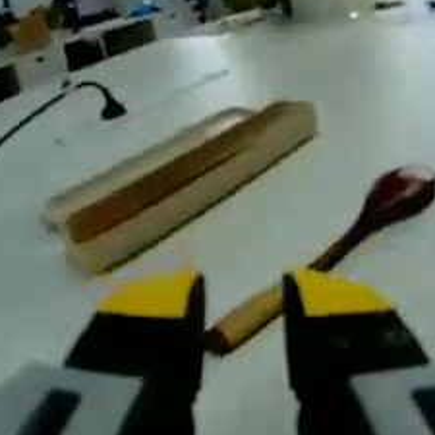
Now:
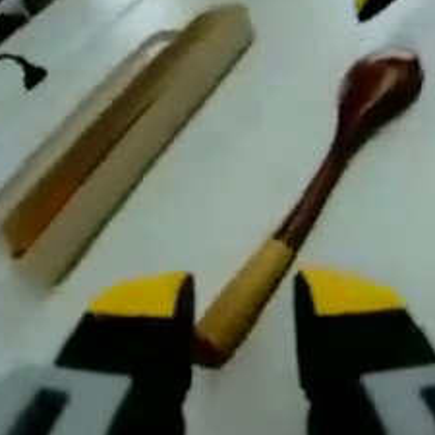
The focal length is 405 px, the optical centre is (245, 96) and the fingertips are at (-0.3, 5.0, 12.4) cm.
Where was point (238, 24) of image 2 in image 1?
[306, 118]
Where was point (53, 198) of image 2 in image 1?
[119, 212]
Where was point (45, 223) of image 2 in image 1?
[105, 230]
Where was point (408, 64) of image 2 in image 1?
[428, 182]
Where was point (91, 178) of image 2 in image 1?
[152, 208]
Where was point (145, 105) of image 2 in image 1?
[212, 164]
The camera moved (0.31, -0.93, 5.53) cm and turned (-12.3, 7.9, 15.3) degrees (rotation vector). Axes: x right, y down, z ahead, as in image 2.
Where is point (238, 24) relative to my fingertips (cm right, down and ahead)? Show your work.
In image 1: (306, 118)
Lens distortion: small
Corrected for the turn = (306, 118) rotated by (12.3, -7.9, -15.3) degrees = (243, 22)
Disparity in x = 243 - 238 = 5 px, too small to triangulate
Depth ~ 29.1 cm
Right of the camera = (x - centre x) * depth / focal length = (238 - 245) * 29.1 / 405 = -0.5 cm
Down from the camera = (y - centre y) * depth / focal length = (24 - 96) * 29.1 / 405 = -5.2 cm
Offset = (right, down, depth) - fingertips = (-0.5, -5.2, 29.1) - (-0.3, 5.0, 12.4) = (-0.2, -10.2, 16.7) cm
Is that point where the fingertips would close? no
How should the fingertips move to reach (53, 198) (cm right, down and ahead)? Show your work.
In image 1: (119, 212)
Lens distortion: significant, but it mostly cancels in the depth
Corrected for the turn = (119, 212) rotated by (12.3, -7.9, -15.3) degrees = (87, 162)
Disparity in y = 162 - 198 = -36 px
Pixels from centre = 162 - 96 = 66 px
Depth = (focal length * move down - pixels from centre * move ahead) / disparity = (405 * (-0.93) - 66 * 5.53) / (-36) = (-376.65 - 364.98) / (-36) = -741.63 / (-36) = 20.6 cm
Right of the camera ~ -10.9 cm
Down from the camera ~ 5.8 cm
Offset = (right, down, depth) - fingertips = (-10.9, 5.8, 20.6) - (-0.3, 5.0, 12.4) = (-10.6, 0.8, 8.2) cm
Is that point where the fingertips would close? no
